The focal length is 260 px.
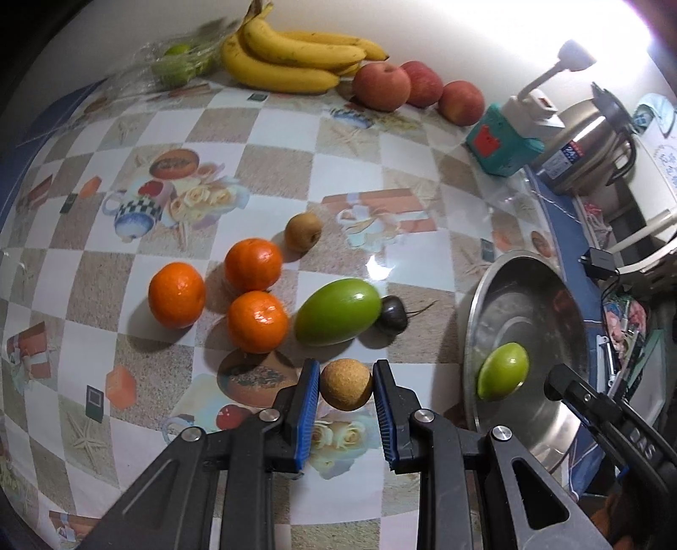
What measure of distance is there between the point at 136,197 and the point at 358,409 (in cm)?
25.4

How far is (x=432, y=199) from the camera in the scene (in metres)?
0.238

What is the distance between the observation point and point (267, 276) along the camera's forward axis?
15.1cm

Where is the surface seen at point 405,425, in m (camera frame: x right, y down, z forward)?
(0.019, 0.040, 0.072)

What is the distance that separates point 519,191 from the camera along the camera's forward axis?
0.309 meters

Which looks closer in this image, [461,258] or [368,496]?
[368,496]

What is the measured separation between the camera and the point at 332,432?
15.7 cm

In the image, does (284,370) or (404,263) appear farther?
(404,263)

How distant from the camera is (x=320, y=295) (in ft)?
0.502

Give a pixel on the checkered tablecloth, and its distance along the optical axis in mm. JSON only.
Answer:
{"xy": [295, 169], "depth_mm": 209}

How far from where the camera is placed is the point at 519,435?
19.2 cm

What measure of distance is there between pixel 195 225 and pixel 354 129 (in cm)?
19.5

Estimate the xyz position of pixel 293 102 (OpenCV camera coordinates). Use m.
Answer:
(-0.057, -0.229, 0.236)

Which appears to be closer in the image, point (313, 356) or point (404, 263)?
point (313, 356)

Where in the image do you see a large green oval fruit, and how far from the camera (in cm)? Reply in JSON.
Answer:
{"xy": [337, 312], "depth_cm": 14.9}

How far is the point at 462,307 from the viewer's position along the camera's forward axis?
21.2 centimetres

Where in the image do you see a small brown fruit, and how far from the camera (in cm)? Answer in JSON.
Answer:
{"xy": [303, 232], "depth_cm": 16.9}

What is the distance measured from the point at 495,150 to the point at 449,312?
0.793 feet

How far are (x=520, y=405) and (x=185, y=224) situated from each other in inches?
13.64

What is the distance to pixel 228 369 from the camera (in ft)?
0.500

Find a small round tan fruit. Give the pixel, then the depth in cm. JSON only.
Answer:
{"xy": [346, 384], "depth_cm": 10.7}
